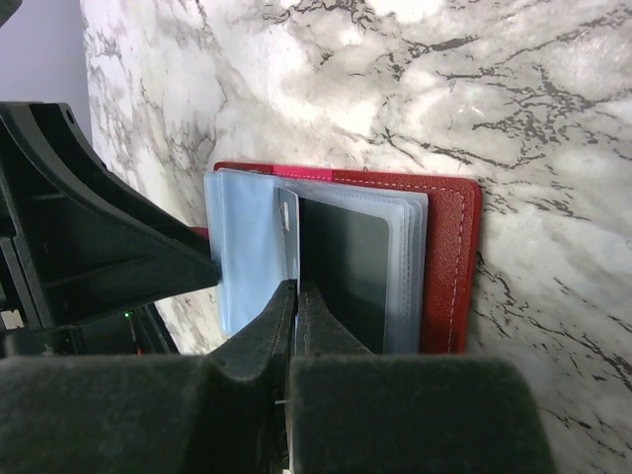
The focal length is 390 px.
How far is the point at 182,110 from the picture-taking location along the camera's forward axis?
0.841 ft

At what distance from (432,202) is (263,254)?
3.82 inches

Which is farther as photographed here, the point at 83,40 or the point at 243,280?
the point at 83,40

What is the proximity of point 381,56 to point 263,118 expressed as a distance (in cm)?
7.5

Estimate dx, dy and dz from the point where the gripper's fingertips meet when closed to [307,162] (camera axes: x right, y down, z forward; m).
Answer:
(0.001, -0.051, 0.009)

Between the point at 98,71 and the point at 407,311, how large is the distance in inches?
18.74

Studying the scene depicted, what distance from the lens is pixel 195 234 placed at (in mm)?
241

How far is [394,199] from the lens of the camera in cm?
11.6

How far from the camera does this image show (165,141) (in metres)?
0.293

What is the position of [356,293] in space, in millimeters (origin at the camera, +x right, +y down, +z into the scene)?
(14, 19, 139)

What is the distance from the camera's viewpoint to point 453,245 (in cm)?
10.7

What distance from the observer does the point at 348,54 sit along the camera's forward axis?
13.0 cm

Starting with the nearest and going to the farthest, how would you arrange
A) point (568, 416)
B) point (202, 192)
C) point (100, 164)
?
point (568, 416) < point (100, 164) < point (202, 192)

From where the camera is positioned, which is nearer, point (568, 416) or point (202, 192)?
point (568, 416)

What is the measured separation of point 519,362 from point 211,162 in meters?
0.193

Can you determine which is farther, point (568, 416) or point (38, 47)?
point (38, 47)

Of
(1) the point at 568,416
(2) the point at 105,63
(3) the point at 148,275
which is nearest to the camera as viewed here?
(1) the point at 568,416

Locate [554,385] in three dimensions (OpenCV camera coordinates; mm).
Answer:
(58, 36, 94)

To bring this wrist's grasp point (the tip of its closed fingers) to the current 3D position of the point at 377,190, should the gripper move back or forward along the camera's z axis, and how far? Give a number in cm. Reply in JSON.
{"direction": "back", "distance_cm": 2.3}

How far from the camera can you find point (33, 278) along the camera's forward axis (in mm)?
165

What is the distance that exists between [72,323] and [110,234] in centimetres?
4.6

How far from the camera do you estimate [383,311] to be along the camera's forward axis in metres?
0.127

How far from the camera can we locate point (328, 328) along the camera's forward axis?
9.6cm

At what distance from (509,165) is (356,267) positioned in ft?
0.197

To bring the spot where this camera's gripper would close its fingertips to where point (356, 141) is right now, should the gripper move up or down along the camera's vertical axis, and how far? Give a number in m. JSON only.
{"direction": "up", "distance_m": 0.053}

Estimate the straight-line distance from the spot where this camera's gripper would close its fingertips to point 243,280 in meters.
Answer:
0.061

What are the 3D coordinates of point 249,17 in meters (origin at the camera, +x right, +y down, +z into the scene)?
(-0.032, -0.101, 0.174)
